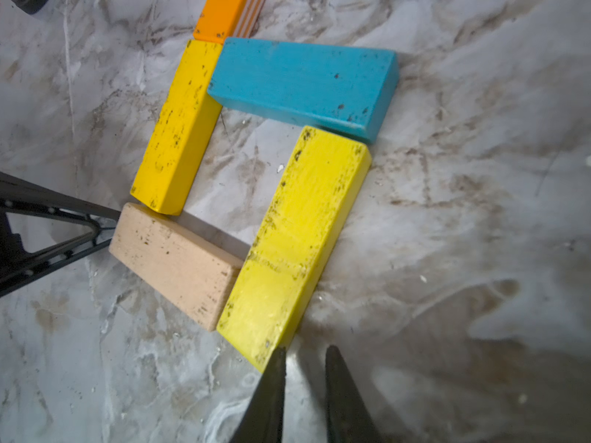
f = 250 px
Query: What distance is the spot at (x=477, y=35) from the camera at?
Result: 0.089 m
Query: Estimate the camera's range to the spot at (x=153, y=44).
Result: 0.186 m
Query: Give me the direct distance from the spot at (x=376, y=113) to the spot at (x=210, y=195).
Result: 0.094 m
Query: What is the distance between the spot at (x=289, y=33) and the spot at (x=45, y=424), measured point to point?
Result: 0.285 m
